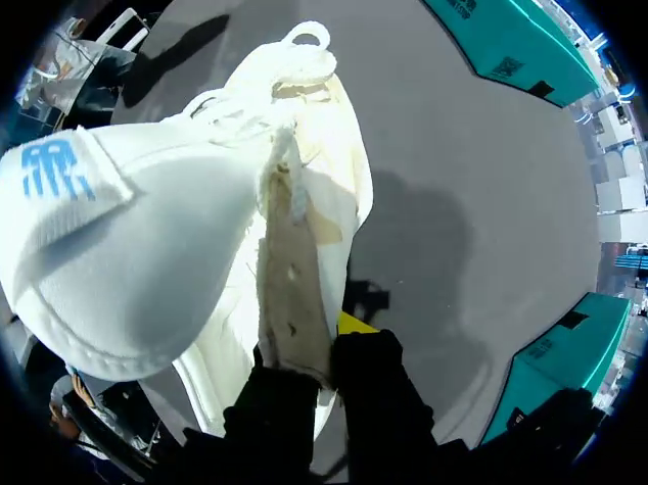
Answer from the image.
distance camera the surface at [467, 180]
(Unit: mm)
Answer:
184
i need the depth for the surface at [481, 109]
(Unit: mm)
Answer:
178
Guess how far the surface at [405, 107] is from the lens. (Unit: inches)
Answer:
7.3
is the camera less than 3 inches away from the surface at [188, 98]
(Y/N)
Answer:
N
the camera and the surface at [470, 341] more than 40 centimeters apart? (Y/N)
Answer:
N
